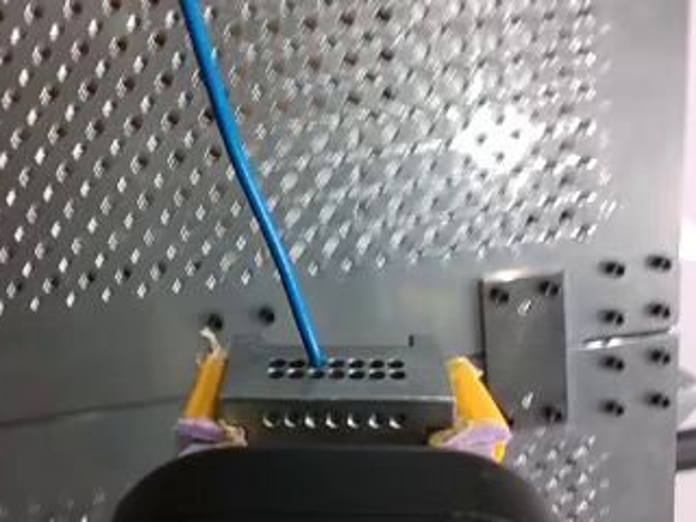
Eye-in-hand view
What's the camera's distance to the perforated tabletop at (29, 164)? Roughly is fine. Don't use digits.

Thirty-five centimetres

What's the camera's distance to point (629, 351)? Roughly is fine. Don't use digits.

Forty-two centimetres

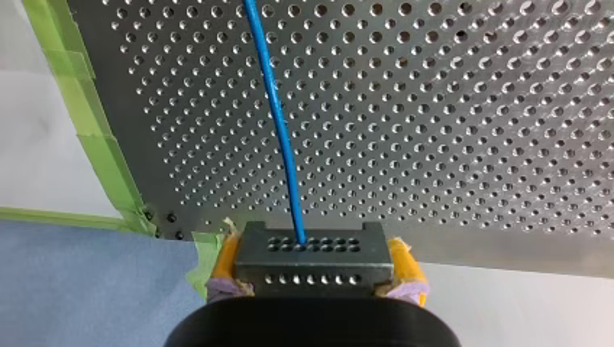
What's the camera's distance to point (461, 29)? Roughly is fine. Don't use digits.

Thirty-one centimetres

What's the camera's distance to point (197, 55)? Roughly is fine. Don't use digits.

Thirty-six centimetres

